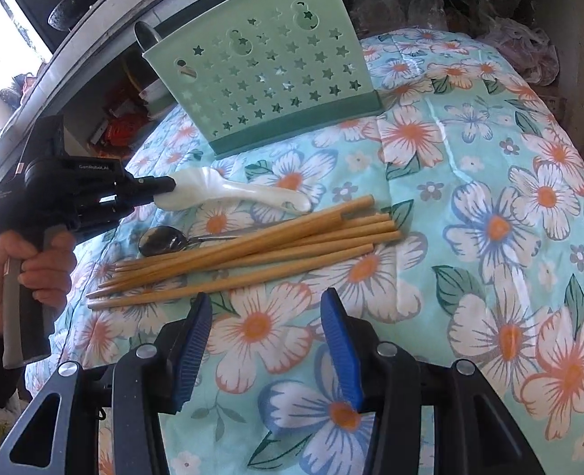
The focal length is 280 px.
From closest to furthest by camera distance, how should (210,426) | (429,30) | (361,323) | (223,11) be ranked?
(361,323) → (210,426) → (223,11) → (429,30)

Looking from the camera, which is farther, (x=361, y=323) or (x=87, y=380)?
(x=361, y=323)

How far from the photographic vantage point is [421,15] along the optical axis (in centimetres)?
36.6

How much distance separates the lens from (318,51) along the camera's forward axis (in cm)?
18.5

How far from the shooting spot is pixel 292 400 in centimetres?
11.5

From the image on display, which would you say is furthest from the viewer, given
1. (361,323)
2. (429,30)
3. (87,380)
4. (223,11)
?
(429,30)

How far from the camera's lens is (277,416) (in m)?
0.11

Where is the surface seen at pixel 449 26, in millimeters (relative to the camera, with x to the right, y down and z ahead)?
(366, -457, 407)

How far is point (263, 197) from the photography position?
0.20 meters

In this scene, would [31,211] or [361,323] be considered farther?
[31,211]

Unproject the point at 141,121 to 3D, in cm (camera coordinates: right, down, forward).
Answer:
(-51.4, -40.4, 80.5)

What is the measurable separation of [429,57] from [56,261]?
0.42m

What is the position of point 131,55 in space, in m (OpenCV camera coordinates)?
(-0.605, -0.714, 0.777)

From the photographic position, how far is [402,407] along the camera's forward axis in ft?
0.18

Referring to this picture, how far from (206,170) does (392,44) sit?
31.1 cm

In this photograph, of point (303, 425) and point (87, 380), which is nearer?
point (87, 380)

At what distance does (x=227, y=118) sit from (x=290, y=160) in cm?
8.9

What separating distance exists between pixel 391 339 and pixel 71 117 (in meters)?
1.01

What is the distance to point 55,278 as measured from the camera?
0.499 feet

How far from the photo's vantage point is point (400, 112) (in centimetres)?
20.3

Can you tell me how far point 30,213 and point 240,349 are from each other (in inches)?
7.25

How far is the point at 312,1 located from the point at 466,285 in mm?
210

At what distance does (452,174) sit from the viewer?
159mm
